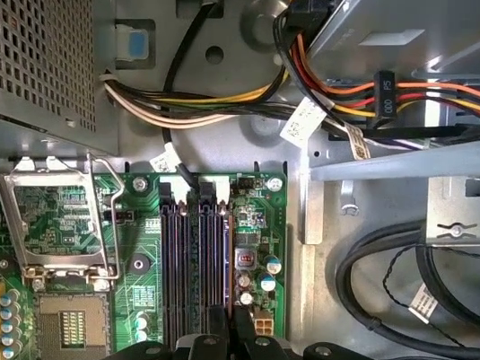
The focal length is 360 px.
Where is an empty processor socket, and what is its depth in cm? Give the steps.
Location: (68, 328)
Edge pixels: (36, 329), (109, 329)
Size in the image = 109 - 36 = 73 px
Actual size ≈ 4.1 cm
Distance = focal length × actual size / size in the image = 360 × 4.1 / 73 = 20.2 cm
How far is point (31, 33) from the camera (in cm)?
9.9
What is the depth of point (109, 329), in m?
0.198
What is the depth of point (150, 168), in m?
0.198
